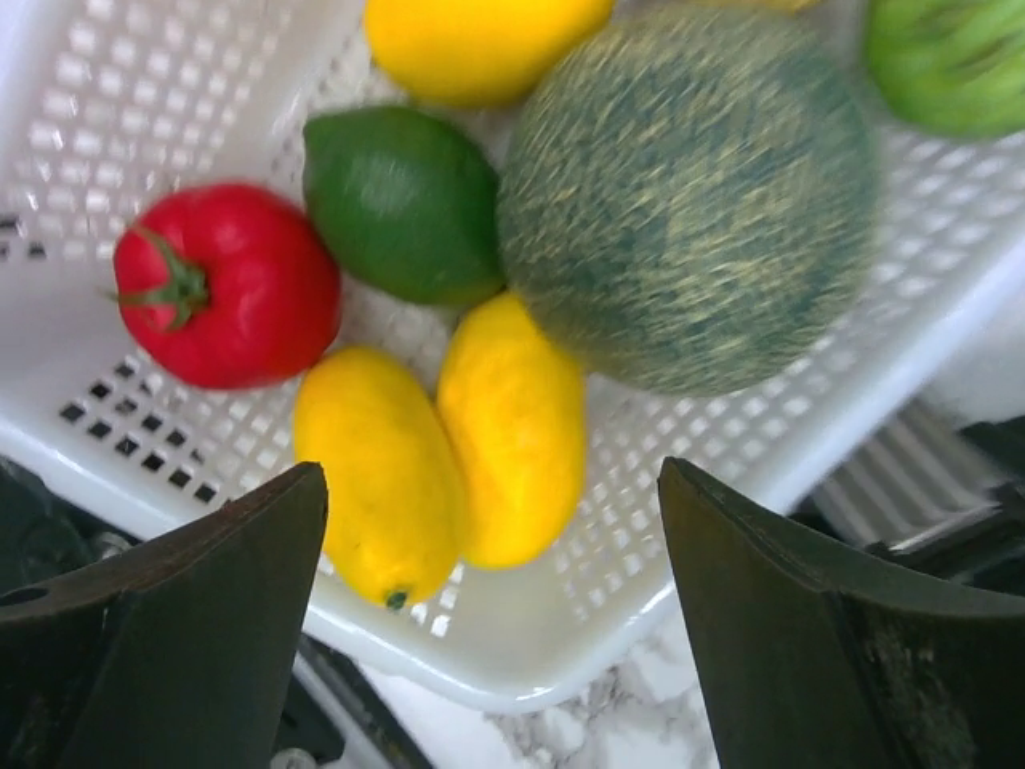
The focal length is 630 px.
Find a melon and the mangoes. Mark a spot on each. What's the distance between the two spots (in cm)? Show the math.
Melon: pixel (689, 201), depth ≈ 15.3 cm
Mangoes: pixel (513, 425), depth ≈ 23.8 cm
Offset across the image ≈ 7.4 cm
Depth offset = 23.8 − 15.3 = 8.5 cm
Distance = √(offset across the image² + depth offset²) = √(7.4² + 8.5²) = 11.3 cm
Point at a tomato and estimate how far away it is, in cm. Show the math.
Location: (225, 285)
Edge pixels: (120, 302), (339, 270)
Size in pixels = √((339 − 120)² + (302 − 270)²) = 221 px
Real size ≈ 7.5 cm
Depth = focal length × real size / size in pixels = 630 × 7.5 / 221 = 21.4 cm
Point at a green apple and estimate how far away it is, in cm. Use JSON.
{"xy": [953, 56], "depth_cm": 16.5}
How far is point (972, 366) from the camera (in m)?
0.299
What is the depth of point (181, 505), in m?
0.223
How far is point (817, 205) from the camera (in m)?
0.152
